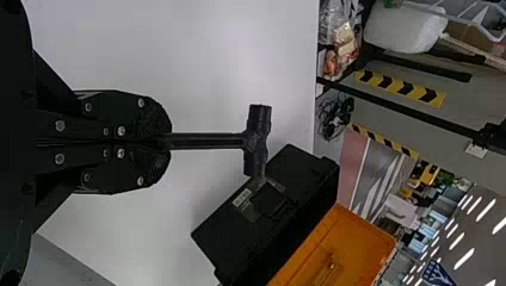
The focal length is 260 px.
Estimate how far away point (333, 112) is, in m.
2.560
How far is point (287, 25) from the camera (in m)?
0.486
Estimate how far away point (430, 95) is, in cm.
218.9
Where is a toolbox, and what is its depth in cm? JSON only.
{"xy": [250, 236], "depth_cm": 51.8}
